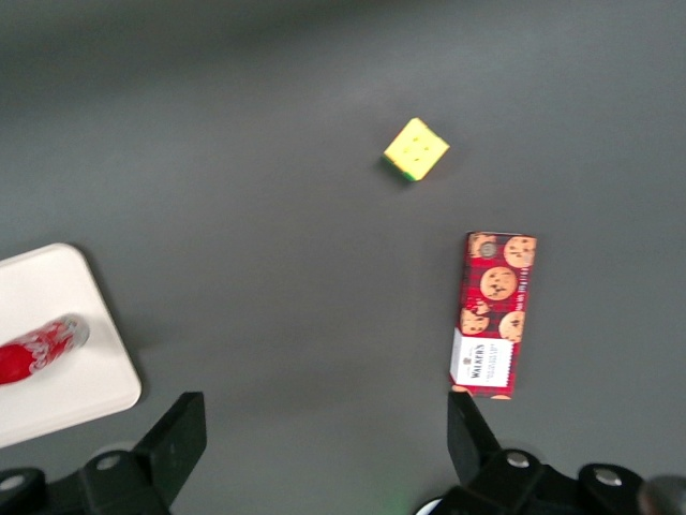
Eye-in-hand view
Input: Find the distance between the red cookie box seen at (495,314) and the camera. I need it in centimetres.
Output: It's about 57 centimetres away.
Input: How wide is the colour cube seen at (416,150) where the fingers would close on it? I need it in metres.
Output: About 0.06 metres.
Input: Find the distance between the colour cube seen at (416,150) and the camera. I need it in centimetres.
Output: About 52 centimetres from the camera.
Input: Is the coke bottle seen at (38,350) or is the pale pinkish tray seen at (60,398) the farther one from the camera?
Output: The pale pinkish tray is deeper.
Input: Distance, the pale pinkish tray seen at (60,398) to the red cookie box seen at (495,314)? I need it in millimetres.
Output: roughly 668 millimetres
